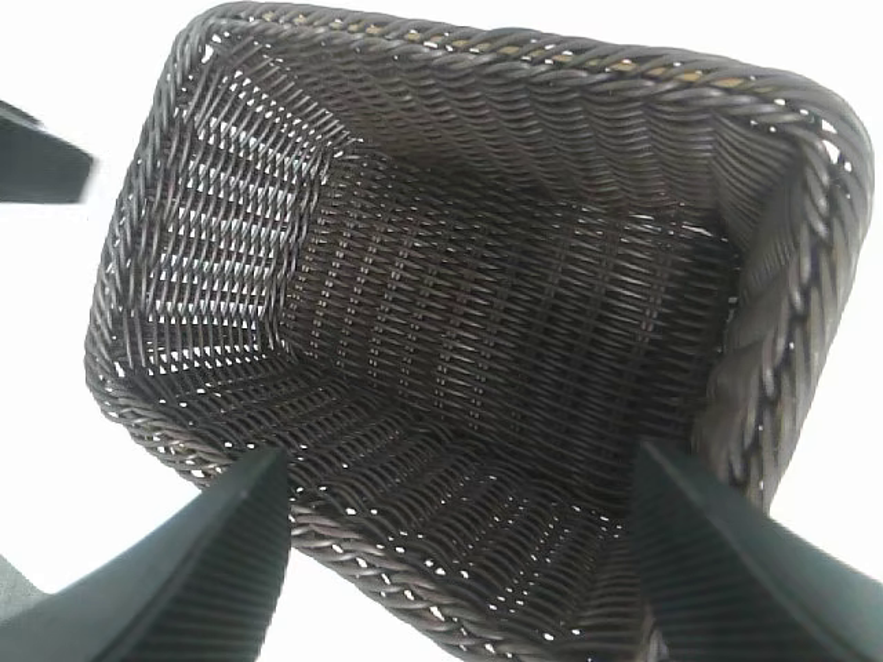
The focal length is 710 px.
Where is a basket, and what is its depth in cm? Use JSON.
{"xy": [446, 262], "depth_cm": 35.2}
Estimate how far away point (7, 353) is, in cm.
48.7
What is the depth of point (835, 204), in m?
0.181
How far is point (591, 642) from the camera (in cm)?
20.2
